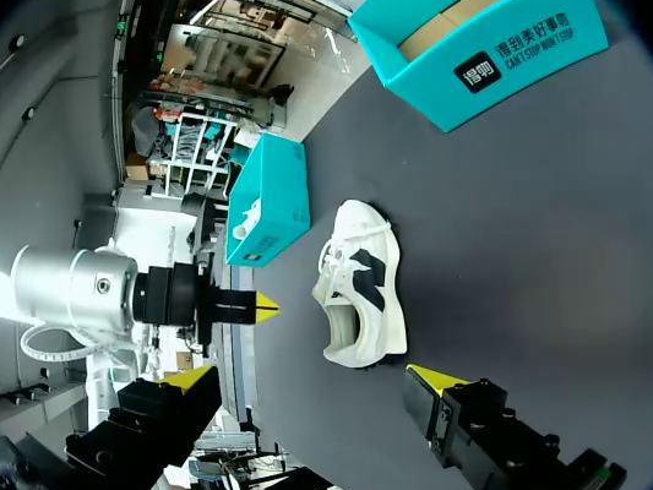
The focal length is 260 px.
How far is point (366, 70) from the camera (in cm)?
47.9
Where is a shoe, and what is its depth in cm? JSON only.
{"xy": [360, 294], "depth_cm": 36.4}
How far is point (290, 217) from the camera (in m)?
0.635
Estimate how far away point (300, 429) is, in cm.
63.6
